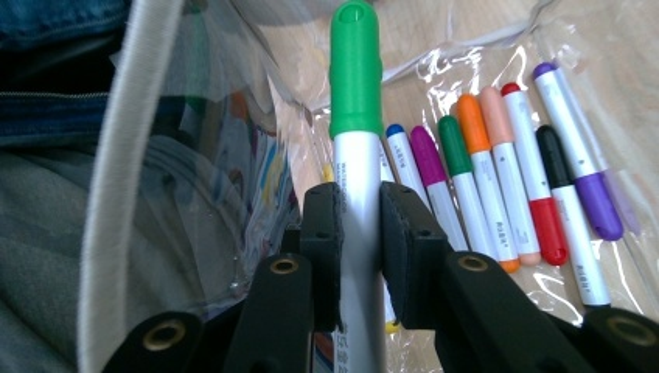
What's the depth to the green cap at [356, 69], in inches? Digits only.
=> 4.2
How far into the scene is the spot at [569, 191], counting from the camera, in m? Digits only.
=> 0.233
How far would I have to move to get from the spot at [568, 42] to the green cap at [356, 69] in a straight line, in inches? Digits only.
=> 9.7
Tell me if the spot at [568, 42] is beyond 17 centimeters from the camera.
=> Yes
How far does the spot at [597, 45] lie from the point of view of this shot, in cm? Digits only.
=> 25.6
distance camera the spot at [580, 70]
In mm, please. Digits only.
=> 256
